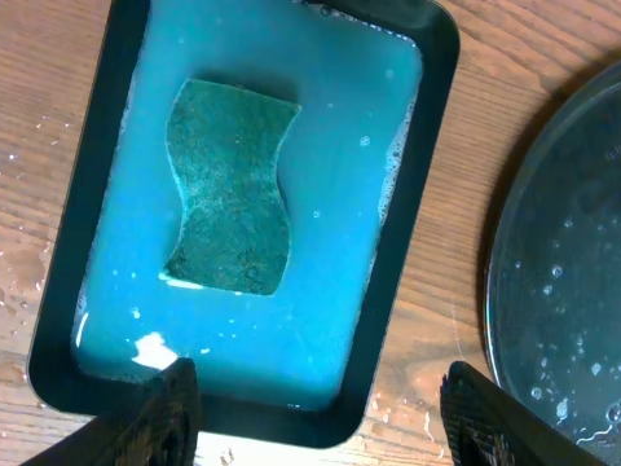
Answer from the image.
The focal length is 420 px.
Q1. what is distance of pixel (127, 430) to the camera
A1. 63 millimetres.

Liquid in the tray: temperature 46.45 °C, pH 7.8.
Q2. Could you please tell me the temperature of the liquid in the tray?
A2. The temperature of the liquid in the tray is 46.45 °C.

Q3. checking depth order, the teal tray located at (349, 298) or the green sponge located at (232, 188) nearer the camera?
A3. The green sponge.

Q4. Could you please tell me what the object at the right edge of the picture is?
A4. It is a dark, rounded object with a shiny rim and water droplets on it, only partly in view.

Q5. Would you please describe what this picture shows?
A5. A black-rimmed tray of blue liquid with a green, wavy-edged piece in it sits on a wet wooden surface, beside a dark round object dotted with droplets, with dark gripper fingers at the bottom edge.

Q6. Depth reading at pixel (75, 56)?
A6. 247 millimetres.

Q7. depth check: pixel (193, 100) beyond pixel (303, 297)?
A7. No.

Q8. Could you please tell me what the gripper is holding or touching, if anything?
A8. The gripper does not appear to be holding anything.

